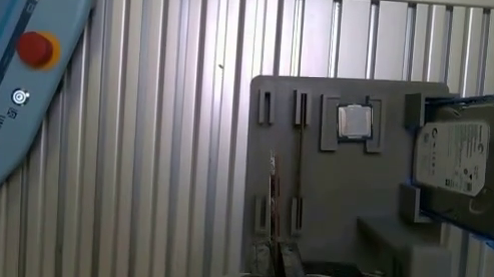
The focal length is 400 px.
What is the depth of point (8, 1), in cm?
37.9
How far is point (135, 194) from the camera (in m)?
0.42
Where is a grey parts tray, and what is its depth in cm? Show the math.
Location: (350, 178)
Opposite edges: (246, 167), (410, 176)
Span in pixels = √((410 − 246)² + (176 − 167)²) = 164 px
Physical span ≈ 17.0 cm
Distance from the camera = focal length × physical span / span in pixels = 400 × 17.0 / 164 = 41.5 cm
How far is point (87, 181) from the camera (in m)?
0.42
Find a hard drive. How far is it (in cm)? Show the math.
Location: (477, 168)
Opposite edges: (468, 229), (489, 96)
Span in pixels = √((489 − 468)² + (229 − 96)²) = 135 px
Physical span ≈ 10.4 cm
Distance from the camera = focal length × physical span / span in pixels = 400 × 10.4 / 135 = 30.8 cm
